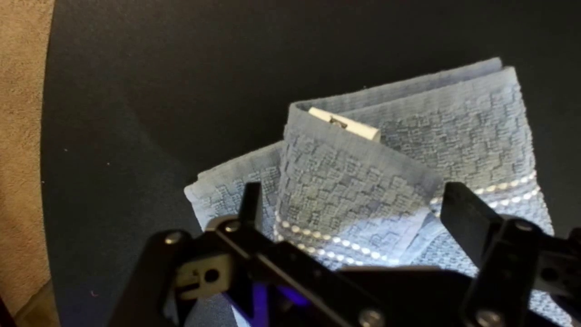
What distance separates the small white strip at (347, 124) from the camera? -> The camera is 162mm from the small white strip at (347, 124).
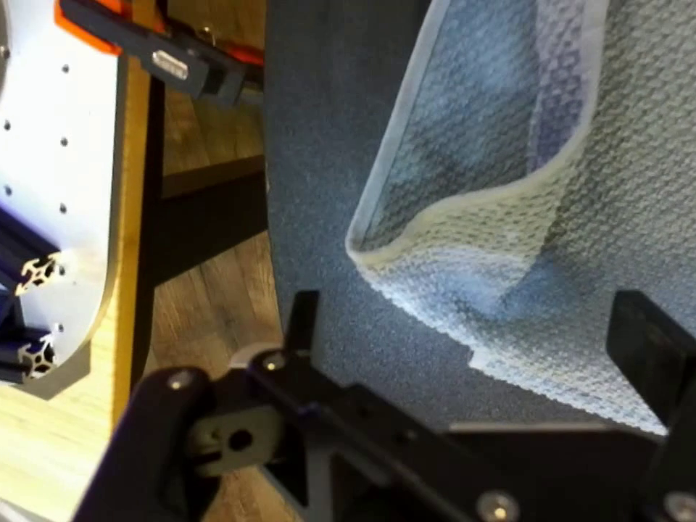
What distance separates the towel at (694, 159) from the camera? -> The camera is 196mm from the towel at (694, 159).
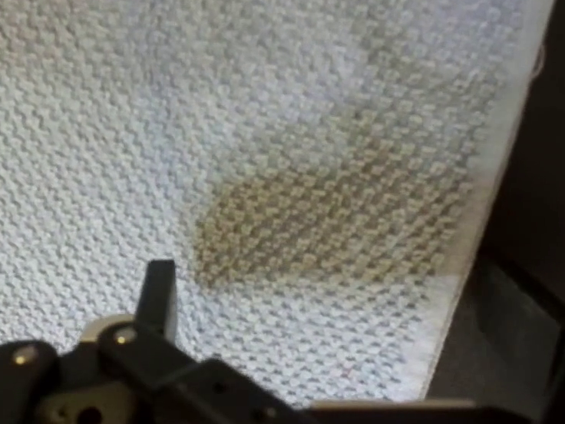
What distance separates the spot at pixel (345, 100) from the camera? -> The camera is 164mm from the spot at pixel (345, 100).
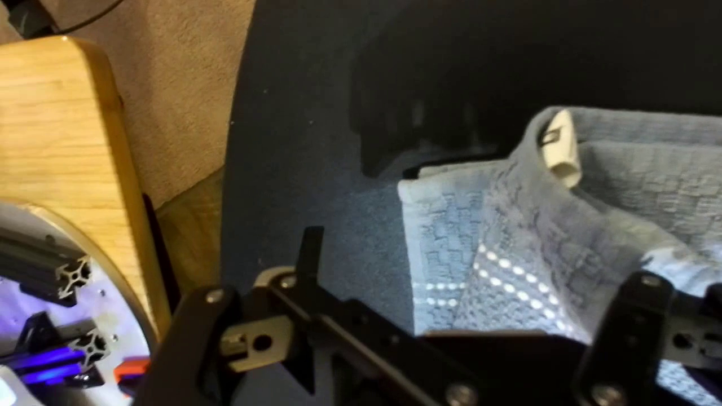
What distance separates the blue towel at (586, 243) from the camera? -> The camera is 137mm from the blue towel at (586, 243).
